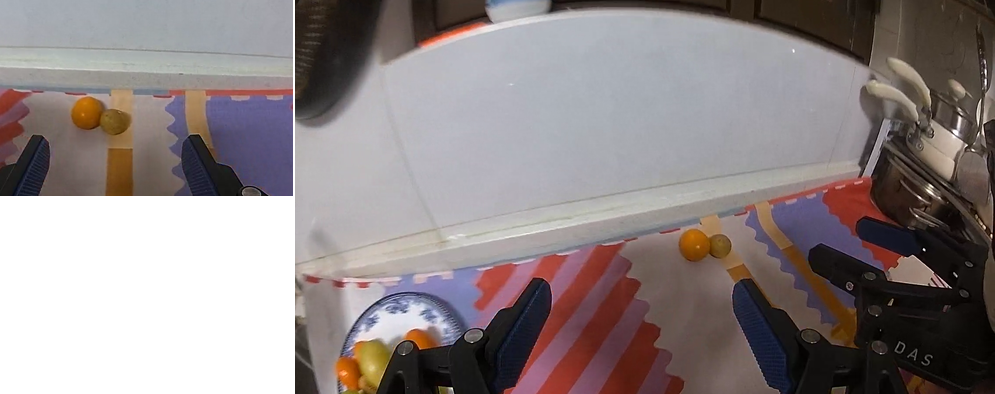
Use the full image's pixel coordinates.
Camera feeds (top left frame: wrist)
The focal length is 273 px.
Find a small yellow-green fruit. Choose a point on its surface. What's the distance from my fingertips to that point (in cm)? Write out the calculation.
Where the fingertips would meet: pixel (117, 141), depth ≈ 12.9 cm
Small yellow-green fruit: pixel (114, 121), depth ≈ 27.8 cm
Ahead = object depth - fingertip depth = 27.8 - 12.9 = 14.9 cm
Right of the fingertips ≈ -0.2 cm
Down from the fingertips ≈ 2.1 cm
Distance = sqrt(ahead^2 + right^2 + down^2) = sqrt(14.9^2 + (-0.2)^2 + 2.1^2) = 15.0 cm
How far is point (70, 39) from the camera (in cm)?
30.6
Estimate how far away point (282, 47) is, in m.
0.294
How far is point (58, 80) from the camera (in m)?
0.322
